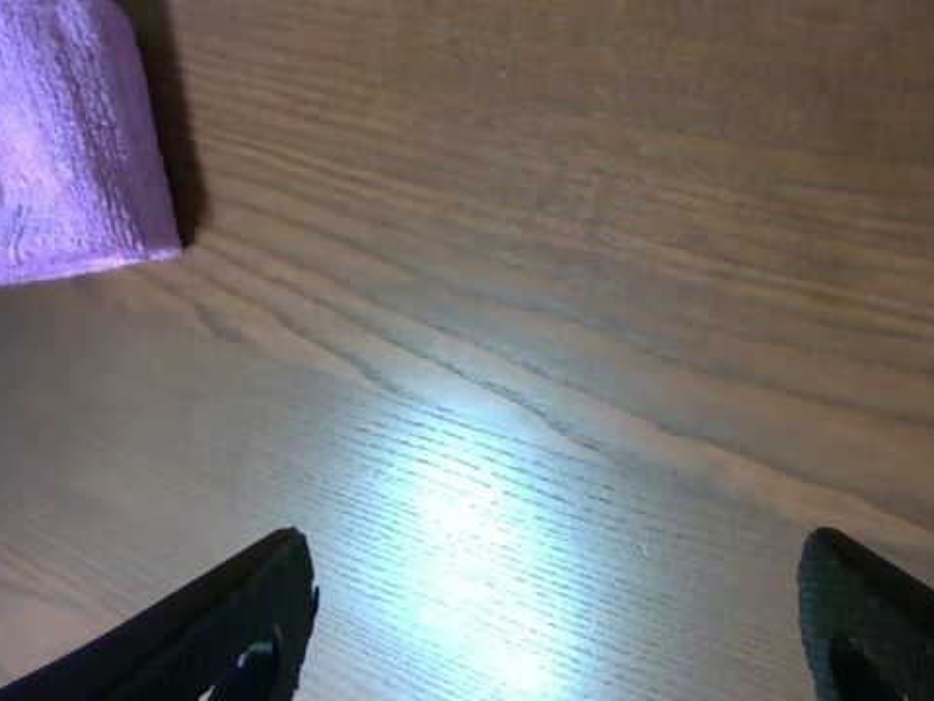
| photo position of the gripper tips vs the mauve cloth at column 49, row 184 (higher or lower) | Lower. |
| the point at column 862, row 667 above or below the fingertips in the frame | Below. |
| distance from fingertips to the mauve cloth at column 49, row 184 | 28 centimetres. |
